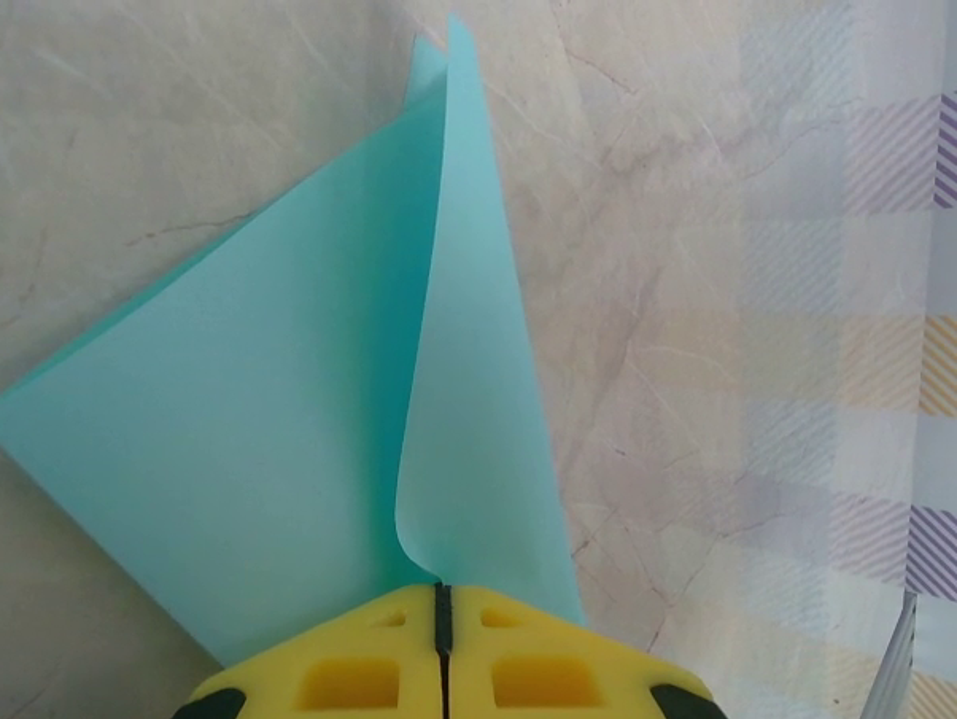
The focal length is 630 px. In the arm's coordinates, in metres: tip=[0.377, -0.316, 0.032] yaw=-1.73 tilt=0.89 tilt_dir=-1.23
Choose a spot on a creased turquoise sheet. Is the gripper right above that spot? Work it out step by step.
Creased turquoise sheet: pixel (244, 431)
Spot straight below the gripper: (396, 600)
Error right in the picture ≈ -0.028 m
Error up in the picture ≈ 0.031 m
Picture right, in the arm's axes = (cos(yaw), sin(yaw)) = (cos(-1.73), sin(-1.73)) = (-0.159, -0.987)
Picture up, in the arm's axes = (-sin(yaw), cos(yaw)) = (0.987, -0.159)
Move = error right · picture right + error up · picture up = -0.028 · (-0.159, -0.987) + 0.031 · (0.987, -0.159) = (0.035, 0.023) m
New position = tip + move = (0.377, -0.316) + (0.035, 0.023) = (0.412, -0.293) m
Distance to move = √(0.035² + 0.023²) = 0.042 m
Lined up (within 0.02 m)? 0.042 ≥ 0.02, so no
